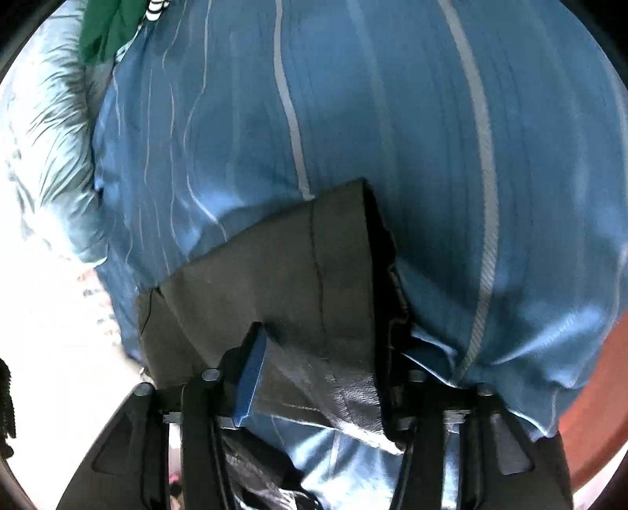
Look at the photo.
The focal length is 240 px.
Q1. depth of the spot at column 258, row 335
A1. About 0.110 m

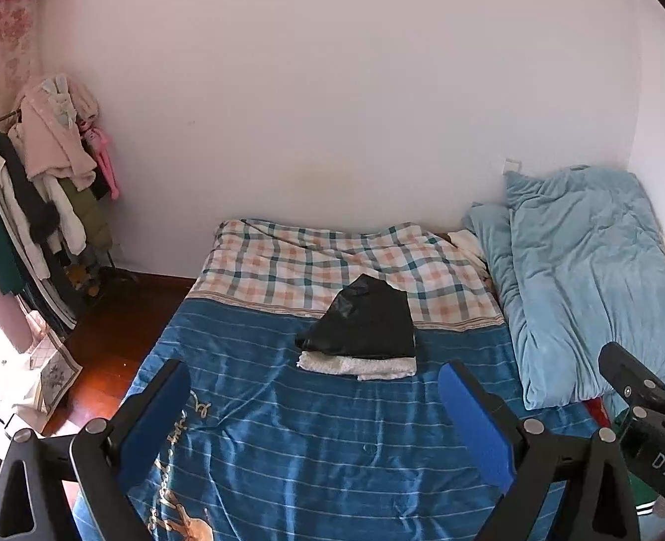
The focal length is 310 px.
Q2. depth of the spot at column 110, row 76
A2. About 0.976 m

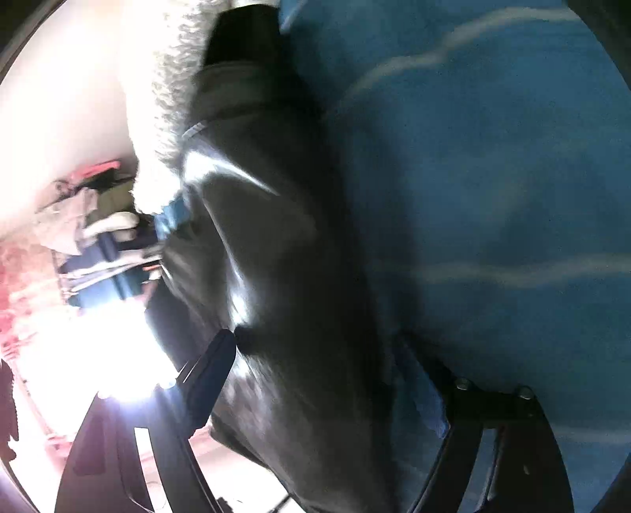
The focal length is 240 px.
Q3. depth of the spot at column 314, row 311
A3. About 0.082 m

